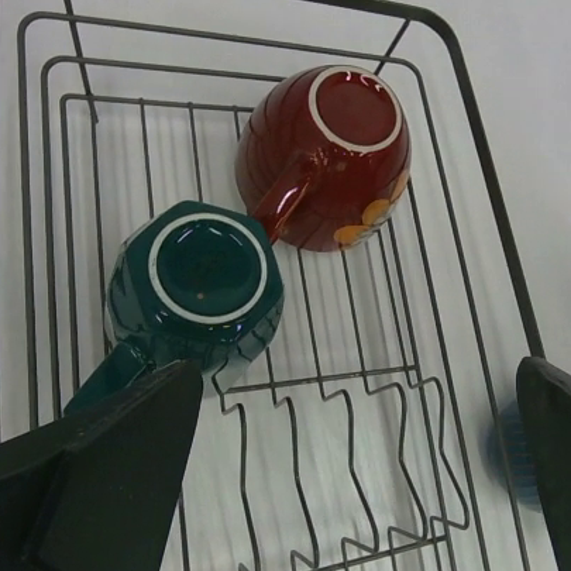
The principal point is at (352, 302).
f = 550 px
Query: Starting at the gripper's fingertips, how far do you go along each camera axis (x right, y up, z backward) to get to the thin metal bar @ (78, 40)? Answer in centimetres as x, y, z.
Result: [-17.9, 19.0, -20.5]
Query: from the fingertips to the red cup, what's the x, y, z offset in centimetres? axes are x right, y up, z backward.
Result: [-1.6, 10.4, -14.7]
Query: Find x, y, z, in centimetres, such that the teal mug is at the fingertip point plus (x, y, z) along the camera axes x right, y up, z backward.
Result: [-6.3, 2.6, -6.9]
